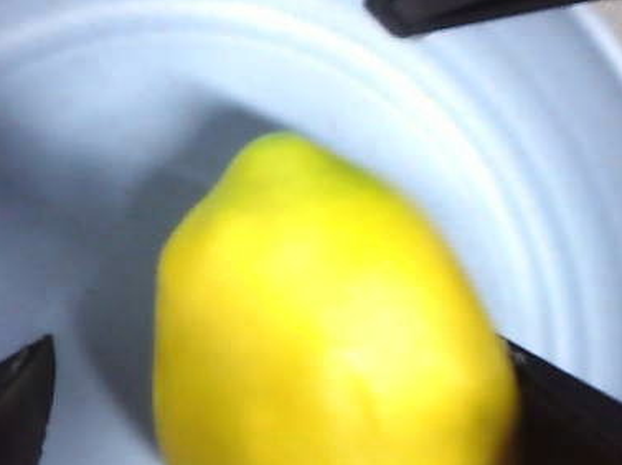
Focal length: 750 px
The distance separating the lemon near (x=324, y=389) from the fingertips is 1.1 inches.
